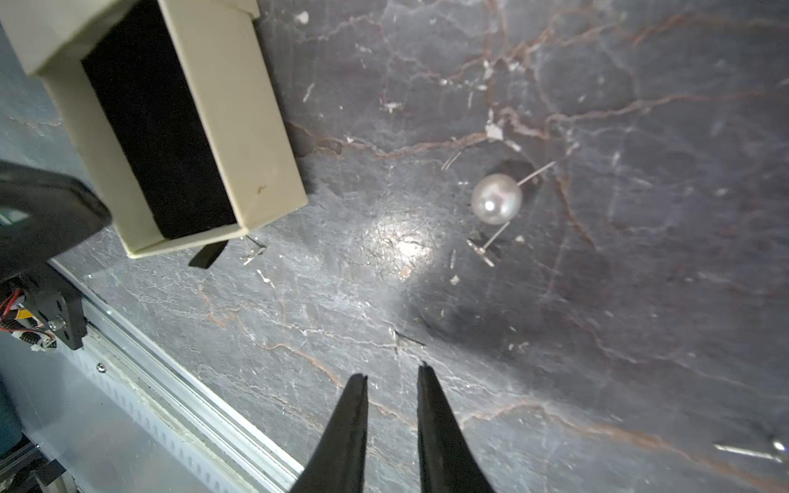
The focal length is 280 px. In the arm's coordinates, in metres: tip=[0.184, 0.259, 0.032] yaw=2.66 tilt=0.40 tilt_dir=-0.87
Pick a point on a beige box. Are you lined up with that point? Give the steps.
Beige box: pixel (80, 21)
Where the gripper would land: (411, 349)
Error right in the image ~ -0.110 m
Error up in the image ~ 0.113 m
Image right, in the arm's axes = (cos(yaw), sin(yaw)) = (cos(2.66), sin(2.66)) = (-0.886, 0.463)
Image up, in the arm's axes = (-sin(yaw), cos(yaw)) = (-0.463, -0.886)
Move = error right * image right + error up * image up = -0.110 * (-0.886, 0.463) + 0.113 * (-0.463, -0.886) = (0.045, -0.151) m
Target = tip + move = (0.184, 0.259) + (0.045, -0.151) = (0.229, 0.108) m
Length of the move = sqrt(0.045**2 + (-0.151)**2) = 0.158 m
Lined up (within 0.02 m)? 0.158 >= 0.02, so no
